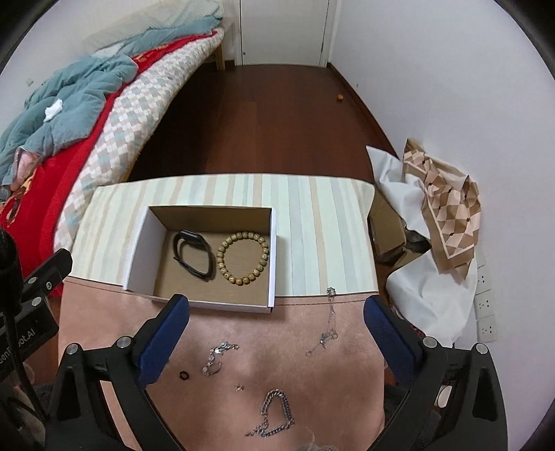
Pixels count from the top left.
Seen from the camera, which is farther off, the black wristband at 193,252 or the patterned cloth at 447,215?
patterned cloth

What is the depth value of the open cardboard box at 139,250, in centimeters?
23.8

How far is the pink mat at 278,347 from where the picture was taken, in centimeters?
25.4

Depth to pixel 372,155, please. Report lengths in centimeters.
80.9

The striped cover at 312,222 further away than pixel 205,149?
no

